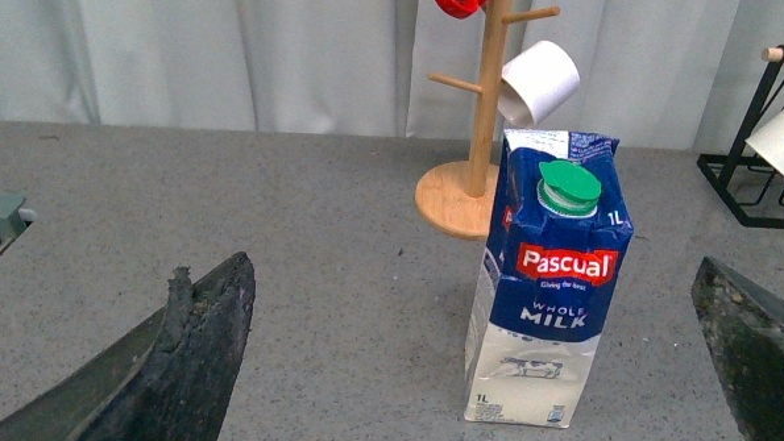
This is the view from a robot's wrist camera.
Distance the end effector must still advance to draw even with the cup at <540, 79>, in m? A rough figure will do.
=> approximately 0.40 meters
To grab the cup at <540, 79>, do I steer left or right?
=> right
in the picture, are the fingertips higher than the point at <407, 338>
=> yes
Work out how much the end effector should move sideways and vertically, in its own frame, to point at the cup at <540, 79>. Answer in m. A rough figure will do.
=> right by 0.11 meters, down by 0.10 meters
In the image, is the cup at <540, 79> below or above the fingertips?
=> above
